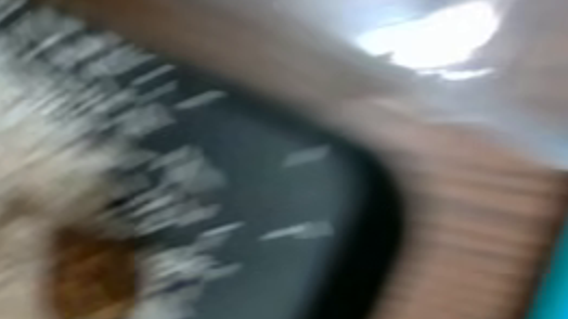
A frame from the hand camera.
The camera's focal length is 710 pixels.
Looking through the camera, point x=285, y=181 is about 23.9 centimeters away.
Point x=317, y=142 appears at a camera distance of 24.0 centimeters.
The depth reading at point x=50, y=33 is 22.2 centimeters.
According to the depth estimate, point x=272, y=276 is 24.4 centimeters from the camera.
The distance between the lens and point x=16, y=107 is 22.3 centimeters.
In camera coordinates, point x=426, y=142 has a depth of 24.7 centimeters.
